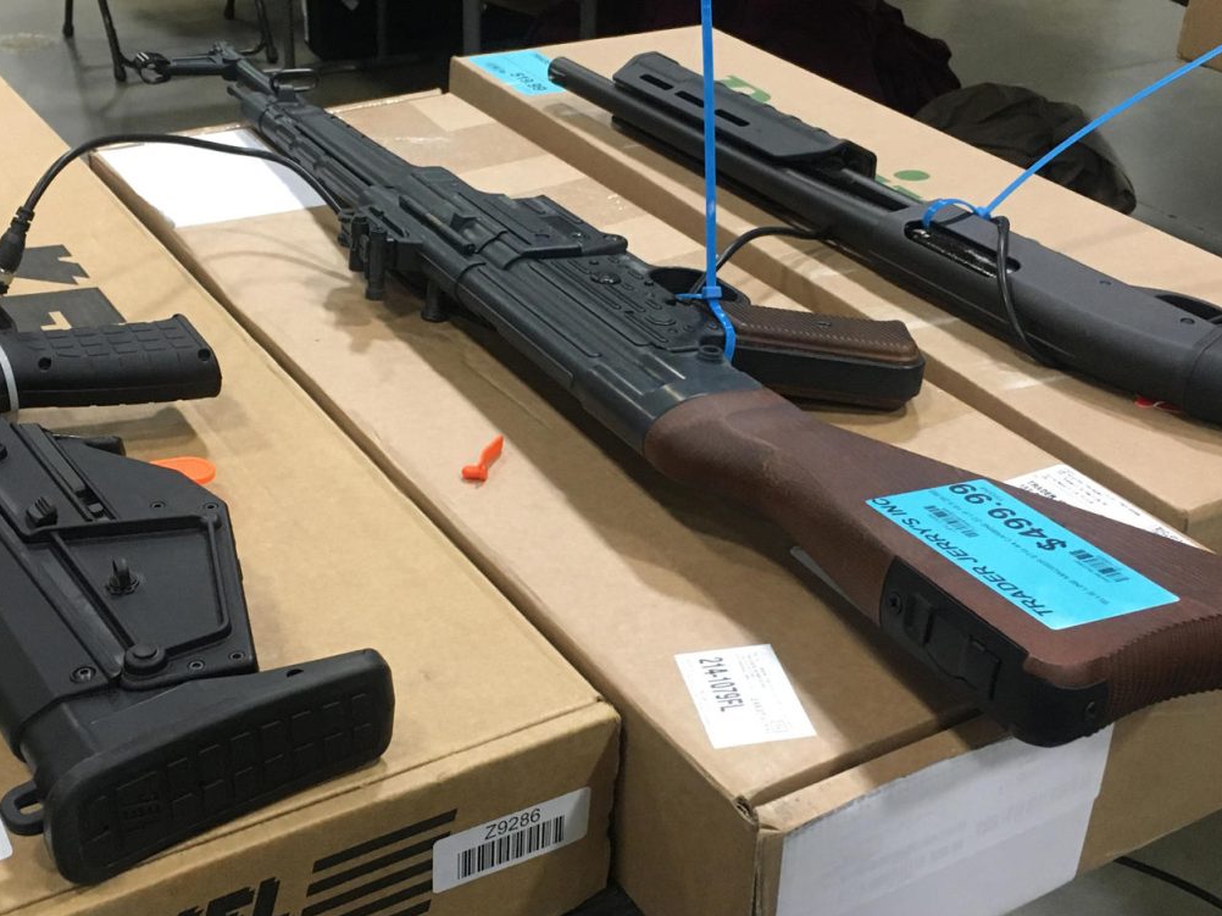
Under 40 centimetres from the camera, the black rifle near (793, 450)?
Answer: Nope
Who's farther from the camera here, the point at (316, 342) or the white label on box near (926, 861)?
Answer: The point at (316, 342)
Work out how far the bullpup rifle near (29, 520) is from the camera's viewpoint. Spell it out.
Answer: Ninety-three centimetres
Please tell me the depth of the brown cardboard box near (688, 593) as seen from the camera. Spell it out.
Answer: One hundred centimetres
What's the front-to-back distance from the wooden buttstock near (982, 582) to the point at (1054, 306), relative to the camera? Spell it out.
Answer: Thirty centimetres
